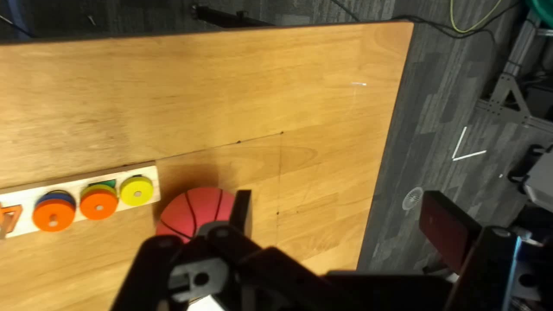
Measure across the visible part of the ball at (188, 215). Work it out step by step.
Actual size: about 9.8 cm
Opposite edges: (156, 231), (231, 194)
Apparent size = sqrt((231 - 156)^2 + (231 - 194)^2) = 84 px
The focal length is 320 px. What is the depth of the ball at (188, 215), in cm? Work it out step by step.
Distance from the camera = focal length * actual size / apparent size = 320 * 9.8 / 84 = 37.3 cm
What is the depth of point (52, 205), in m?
0.322
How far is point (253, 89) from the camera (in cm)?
41.0
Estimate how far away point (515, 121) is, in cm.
219.9
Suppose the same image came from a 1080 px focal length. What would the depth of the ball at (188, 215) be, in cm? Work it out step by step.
Distance from the camera = focal length * actual size / apparent size = 1080 * 9.8 / 84 = 126.0 cm
